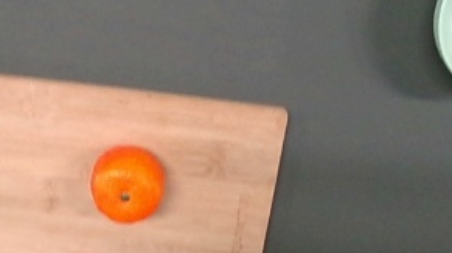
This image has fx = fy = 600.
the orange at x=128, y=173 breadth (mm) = 64
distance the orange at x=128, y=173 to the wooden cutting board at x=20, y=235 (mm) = 151
